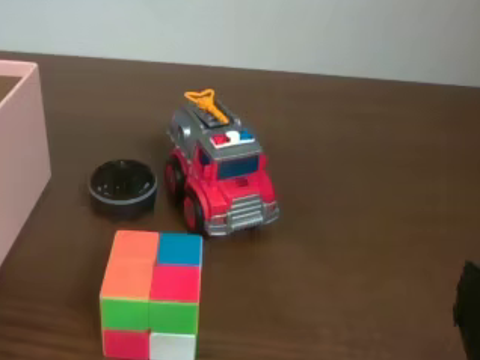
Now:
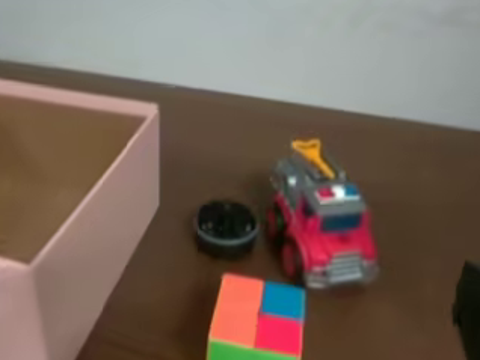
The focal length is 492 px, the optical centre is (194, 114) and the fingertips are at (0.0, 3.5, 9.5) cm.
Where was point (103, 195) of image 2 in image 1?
out of view
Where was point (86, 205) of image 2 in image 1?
out of view
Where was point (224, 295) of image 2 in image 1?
[116, 252]
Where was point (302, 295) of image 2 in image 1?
[200, 242]
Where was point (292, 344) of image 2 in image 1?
[189, 291]
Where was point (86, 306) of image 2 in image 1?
out of view
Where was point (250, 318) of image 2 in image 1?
[145, 271]
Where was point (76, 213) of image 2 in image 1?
out of view
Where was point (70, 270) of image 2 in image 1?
out of view
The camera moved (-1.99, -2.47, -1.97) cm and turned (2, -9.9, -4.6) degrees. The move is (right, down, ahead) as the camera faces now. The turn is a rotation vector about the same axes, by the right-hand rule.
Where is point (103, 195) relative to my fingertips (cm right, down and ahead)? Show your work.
Match in image 1: out of view, so can't triangulate
Depth ≈ 30.7 cm
Right of the camera = (x − centre x) × depth / focal length = (103 − 194) × 30.7 / 492 = -5.7 cm
Down from the camera = (y − centre y) × depth / focal length = (195 − 114) × 30.7 / 492 = 5.1 cm
From the fingertips = (right, down, depth) − fingertips = (-5.7, 5.1, 30.7) − (0.0, 3.5, 9.5) = (-5.7, 1.6, 21.2) cm
Between the fingers? no
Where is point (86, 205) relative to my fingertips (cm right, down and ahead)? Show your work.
Match in image 1: out of view, so can't triangulate
Depth ≈ 28.6 cm
Right of the camera = (x − centre x) × depth / focal length = (86 − 194) × 28.6 / 492 = -6.3 cm
Down from the camera = (y − centre y) × depth / focal length = (205 − 114) × 28.6 / 492 = 5.3 cm
From the fingertips = (right, down, depth) − fingertips = (-6.3, 5.3, 28.6) − (0.0, 3.5, 9.5) = (-6.3, 1.8, 19.1) cm
Between the fingers? no
